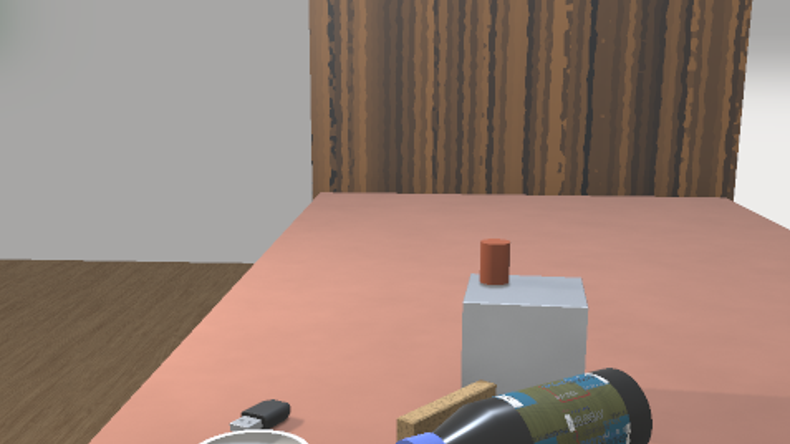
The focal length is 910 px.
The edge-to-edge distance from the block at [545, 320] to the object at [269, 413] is 92 mm.
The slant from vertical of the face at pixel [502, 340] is 0 deg.
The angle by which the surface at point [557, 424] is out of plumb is 37 deg.
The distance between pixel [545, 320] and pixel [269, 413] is 153 mm.
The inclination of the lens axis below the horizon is 10 deg.
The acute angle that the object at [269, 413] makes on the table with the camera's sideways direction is 60 deg.
